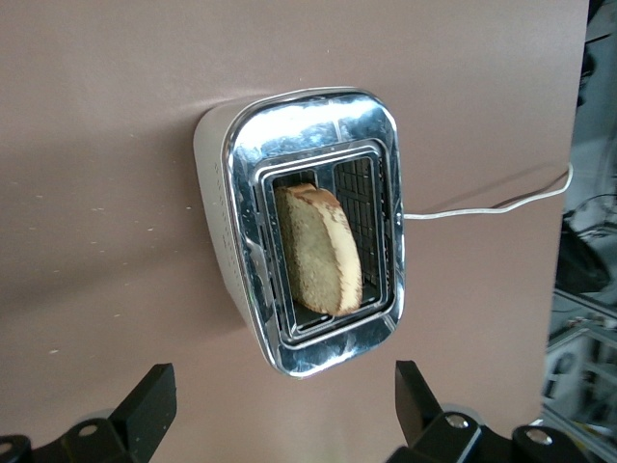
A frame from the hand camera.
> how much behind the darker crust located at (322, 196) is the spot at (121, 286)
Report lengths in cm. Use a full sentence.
Taking the darker crust located at (322, 196) as the reference, the spot at (121, 286) is farther away by 14.8cm.
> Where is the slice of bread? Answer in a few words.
In a slot of the toaster
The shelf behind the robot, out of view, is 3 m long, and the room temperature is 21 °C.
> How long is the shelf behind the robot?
The shelf behind the robot is 3 m long.
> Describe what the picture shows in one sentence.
A white toaster with a shiny metal top and a slice of bread in one slot sits on a pinkish-tan surface, with two black gripper fingers at the bottom of the view.
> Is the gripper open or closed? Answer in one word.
Open
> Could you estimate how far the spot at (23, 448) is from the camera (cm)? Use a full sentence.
Relative to the camera, the spot at (23, 448) sits at a depth of 9.7cm.
